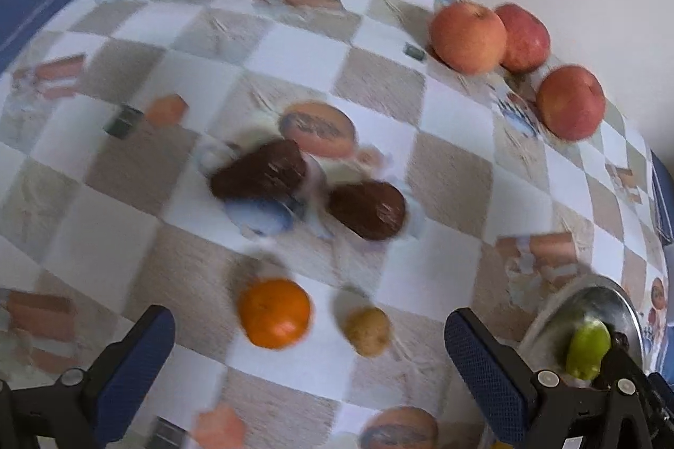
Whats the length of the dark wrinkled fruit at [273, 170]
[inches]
2.0 in
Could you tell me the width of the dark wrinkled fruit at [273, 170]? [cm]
2.7 cm
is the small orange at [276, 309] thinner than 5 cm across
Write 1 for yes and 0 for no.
1
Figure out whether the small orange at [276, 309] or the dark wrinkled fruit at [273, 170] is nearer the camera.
the small orange
